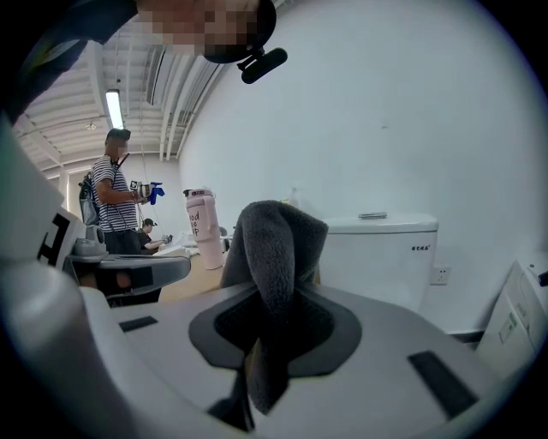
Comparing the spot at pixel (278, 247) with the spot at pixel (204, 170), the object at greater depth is the spot at pixel (204, 170).
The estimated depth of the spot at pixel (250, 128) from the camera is 32.9 inches.
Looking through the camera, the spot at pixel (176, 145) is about 94.1 inches away.
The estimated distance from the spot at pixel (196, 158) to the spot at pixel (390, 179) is 88.7 inches.
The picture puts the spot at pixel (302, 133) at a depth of 23.2 inches.
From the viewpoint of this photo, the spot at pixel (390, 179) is 15.2 inches away.
